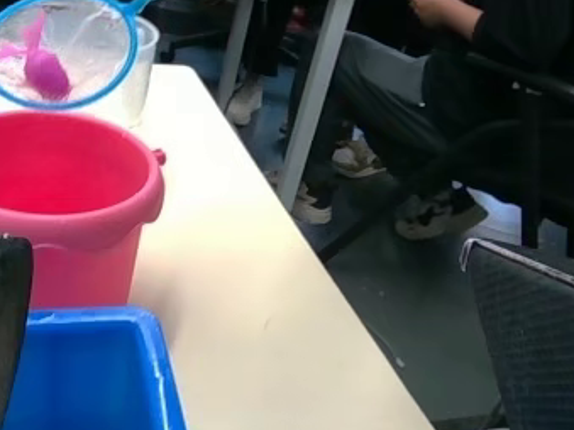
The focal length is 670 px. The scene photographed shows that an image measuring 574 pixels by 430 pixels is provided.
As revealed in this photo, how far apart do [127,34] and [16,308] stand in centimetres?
25.7

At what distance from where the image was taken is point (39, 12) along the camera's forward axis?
1.013ft

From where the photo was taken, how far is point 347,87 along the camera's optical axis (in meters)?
1.370

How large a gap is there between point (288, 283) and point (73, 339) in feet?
0.609

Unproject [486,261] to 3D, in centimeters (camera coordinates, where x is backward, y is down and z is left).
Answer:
(-9.4, 0.7, -2.7)

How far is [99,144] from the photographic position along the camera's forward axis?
309mm

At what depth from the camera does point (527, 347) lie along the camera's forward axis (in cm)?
8.3

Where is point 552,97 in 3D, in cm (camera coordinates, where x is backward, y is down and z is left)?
(-107.1, -18.1, -41.1)

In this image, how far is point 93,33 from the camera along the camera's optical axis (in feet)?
1.040

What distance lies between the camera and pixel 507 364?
88mm

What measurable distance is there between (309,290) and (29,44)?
20.1 cm

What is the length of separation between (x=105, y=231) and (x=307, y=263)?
17.1cm

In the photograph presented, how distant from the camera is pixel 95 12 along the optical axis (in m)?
0.314

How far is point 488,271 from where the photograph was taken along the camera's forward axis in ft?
0.307

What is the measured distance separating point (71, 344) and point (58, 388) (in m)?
0.019

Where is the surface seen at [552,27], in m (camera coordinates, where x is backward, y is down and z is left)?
(-1.061, -0.287, -0.408)

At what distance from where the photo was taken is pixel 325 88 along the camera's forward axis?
4.487 ft

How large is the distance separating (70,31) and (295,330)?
0.627ft
